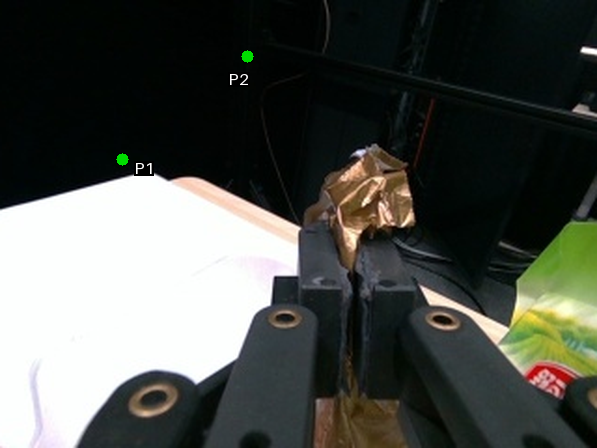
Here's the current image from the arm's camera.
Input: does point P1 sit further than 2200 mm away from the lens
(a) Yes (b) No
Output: (b) No
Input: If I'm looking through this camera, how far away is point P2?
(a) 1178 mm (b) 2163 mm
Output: (a) 1178 mm
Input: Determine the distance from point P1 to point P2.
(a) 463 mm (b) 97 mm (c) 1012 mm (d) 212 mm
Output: (a) 463 mm
